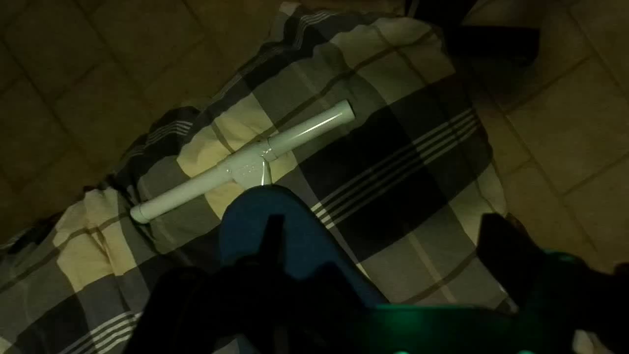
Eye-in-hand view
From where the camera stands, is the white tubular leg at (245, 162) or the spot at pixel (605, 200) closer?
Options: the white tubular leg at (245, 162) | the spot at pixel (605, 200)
the white tubular leg at (245, 162)
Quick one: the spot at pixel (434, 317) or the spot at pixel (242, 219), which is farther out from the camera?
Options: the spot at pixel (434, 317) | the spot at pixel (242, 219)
the spot at pixel (242, 219)
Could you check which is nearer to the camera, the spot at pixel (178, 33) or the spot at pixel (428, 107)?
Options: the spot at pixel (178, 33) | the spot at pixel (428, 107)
the spot at pixel (428, 107)
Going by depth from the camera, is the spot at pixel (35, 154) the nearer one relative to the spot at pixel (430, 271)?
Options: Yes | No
No
